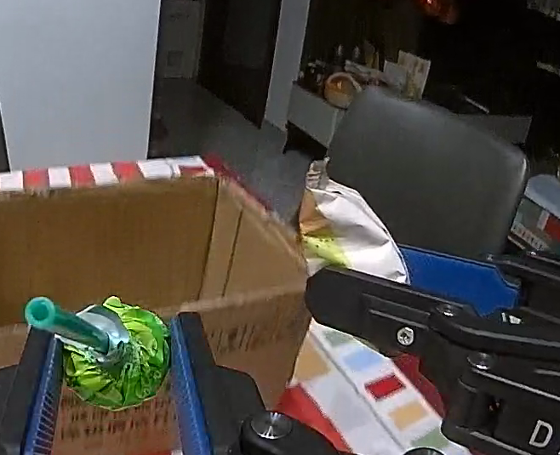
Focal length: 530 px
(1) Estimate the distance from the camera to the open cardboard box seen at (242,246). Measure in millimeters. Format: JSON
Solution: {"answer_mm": 404}
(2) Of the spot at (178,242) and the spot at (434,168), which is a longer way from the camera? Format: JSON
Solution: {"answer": "spot at (434,168)"}
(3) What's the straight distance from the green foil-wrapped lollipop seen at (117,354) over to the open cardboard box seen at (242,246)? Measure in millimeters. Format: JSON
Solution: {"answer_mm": 306}
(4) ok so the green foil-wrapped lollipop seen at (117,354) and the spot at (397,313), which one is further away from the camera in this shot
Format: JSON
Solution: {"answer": "spot at (397,313)"}
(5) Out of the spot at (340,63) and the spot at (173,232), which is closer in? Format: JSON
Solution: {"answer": "spot at (173,232)"}
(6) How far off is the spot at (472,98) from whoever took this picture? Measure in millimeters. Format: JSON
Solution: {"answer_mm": 3088}
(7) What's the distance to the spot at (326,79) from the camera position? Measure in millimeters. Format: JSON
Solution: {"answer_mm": 2461}
